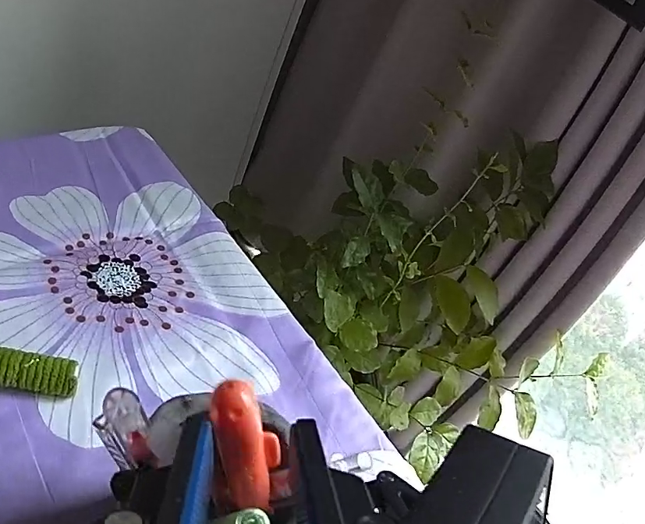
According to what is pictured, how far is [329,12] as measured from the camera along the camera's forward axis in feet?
2.57

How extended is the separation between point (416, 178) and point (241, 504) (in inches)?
20.74

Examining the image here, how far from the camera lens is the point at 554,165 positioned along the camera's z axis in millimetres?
605

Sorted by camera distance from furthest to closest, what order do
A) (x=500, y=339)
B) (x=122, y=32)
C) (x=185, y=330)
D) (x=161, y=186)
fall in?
(x=500, y=339)
(x=122, y=32)
(x=161, y=186)
(x=185, y=330)

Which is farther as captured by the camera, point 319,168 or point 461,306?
point 319,168

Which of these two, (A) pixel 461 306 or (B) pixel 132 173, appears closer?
(B) pixel 132 173

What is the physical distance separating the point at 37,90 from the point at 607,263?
2.664ft

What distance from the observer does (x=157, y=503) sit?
0.08m

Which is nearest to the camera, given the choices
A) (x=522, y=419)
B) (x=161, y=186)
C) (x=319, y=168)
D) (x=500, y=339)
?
(x=161, y=186)

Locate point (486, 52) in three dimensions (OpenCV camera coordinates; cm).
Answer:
(24.1, -30.2, 61.5)

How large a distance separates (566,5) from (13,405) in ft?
2.40

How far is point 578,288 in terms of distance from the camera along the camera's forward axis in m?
0.61

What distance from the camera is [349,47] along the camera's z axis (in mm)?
780

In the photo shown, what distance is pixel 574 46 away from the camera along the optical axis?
0.53 meters

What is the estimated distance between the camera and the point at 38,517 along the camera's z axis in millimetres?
181

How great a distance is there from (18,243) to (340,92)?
0.65 metres

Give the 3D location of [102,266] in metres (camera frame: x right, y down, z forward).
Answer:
(-0.156, 0.001, 0.316)

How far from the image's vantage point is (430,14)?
658 millimetres

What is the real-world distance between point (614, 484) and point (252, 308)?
1050 millimetres

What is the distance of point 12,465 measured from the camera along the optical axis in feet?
0.64

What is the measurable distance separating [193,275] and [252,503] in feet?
0.83

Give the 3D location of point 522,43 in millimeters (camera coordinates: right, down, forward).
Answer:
(285, -306, 576)

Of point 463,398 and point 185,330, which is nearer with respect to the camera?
point 185,330
